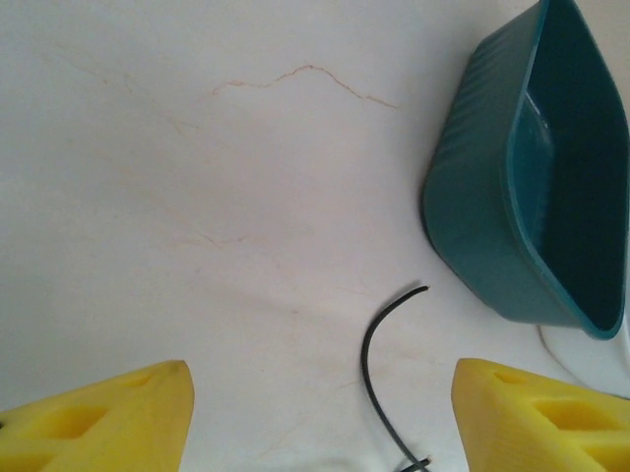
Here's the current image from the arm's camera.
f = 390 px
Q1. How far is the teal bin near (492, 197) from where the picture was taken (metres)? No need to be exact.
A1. 0.20 metres from the camera.

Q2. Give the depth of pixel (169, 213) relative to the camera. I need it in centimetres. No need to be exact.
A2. Roughly 15 centimetres.

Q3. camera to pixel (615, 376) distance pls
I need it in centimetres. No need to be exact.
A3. The depth is 31 centimetres.

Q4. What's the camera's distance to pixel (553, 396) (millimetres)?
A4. Depth: 70 millimetres.

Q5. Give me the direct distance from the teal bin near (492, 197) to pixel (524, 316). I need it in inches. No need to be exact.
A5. Looks like 4 inches.

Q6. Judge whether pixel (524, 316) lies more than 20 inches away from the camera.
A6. no

